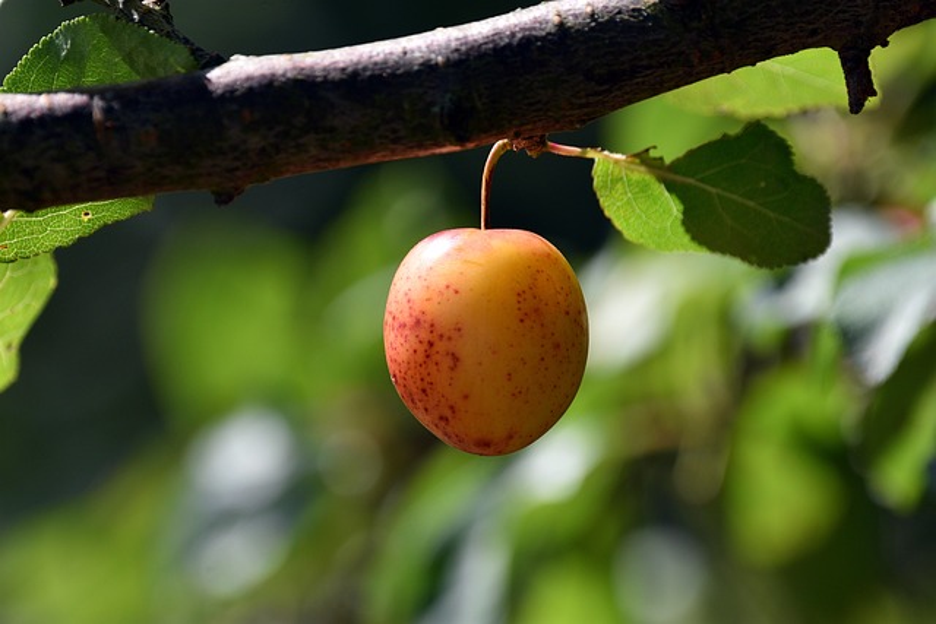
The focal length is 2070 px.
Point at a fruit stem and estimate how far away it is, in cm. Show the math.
Location: (489, 176)
Edge pixels: (481, 228), (500, 139)
Span in pixels = sqrt((500 - 481)^2 + (228 - 139)^2) = 91 px
Actual span: about 1.3 cm
Depth = focal length * actual span / span in pixels = 2070 * 1.3 / 91 = 29.6 cm
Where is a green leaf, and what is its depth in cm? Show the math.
Location: (720, 199)
Edge pixels: (594, 187), (828, 211)
Span in pixels = sqrt((828 - 594)^2 + (211 - 187)^2) = 235 px
Actual span: about 3.5 cm
Depth = focal length * actual span / span in pixels = 2070 * 3.5 / 235 = 30.8 cm
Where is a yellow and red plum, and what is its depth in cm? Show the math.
Location: (486, 336)
Edge pixels: (471, 228), (497, 453)
Span in pixels = sqrt((497 - 471)^2 + (453 - 228)^2) = 226 px
Actual span: about 3.3 cm
Depth = focal length * actual span / span in pixels = 2070 * 3.3 / 226 = 30.2 cm
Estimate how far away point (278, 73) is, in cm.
26.0
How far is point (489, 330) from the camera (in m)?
0.300
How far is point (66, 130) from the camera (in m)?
0.256
